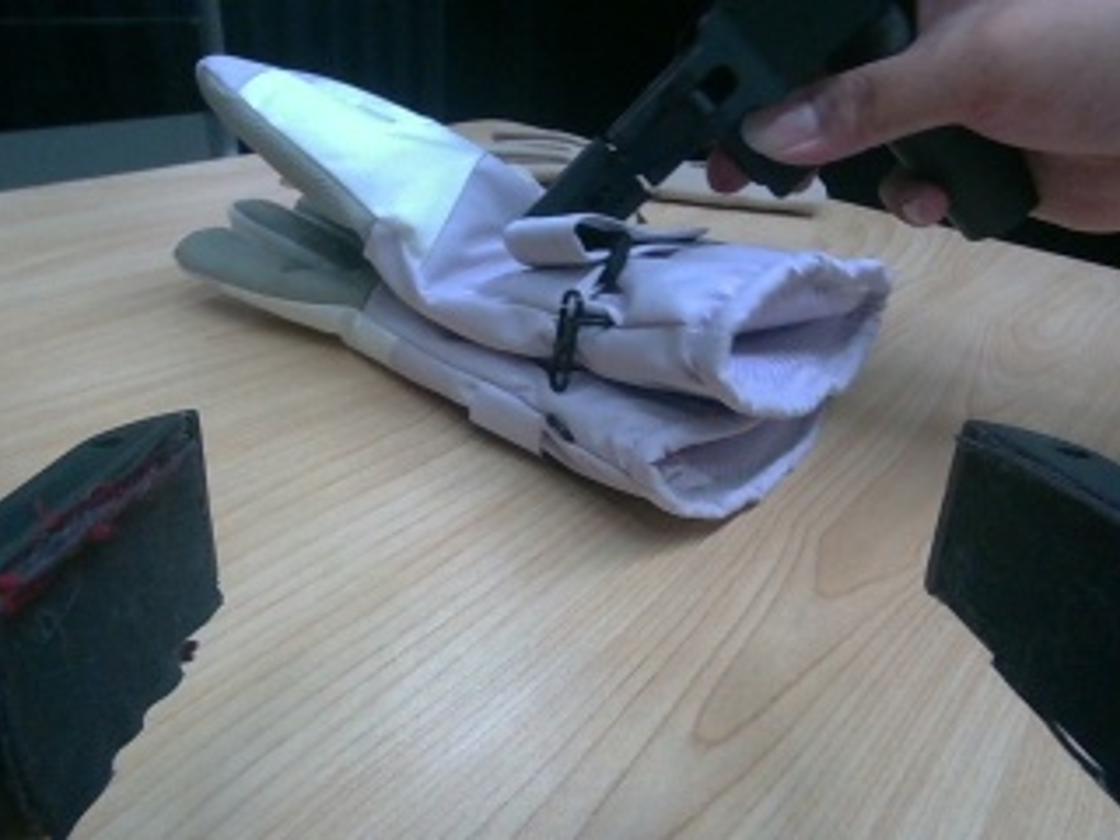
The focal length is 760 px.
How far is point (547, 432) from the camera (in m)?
0.219
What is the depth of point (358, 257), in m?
0.296
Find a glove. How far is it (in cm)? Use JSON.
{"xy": [733, 323], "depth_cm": 18.7}
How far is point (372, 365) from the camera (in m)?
0.278
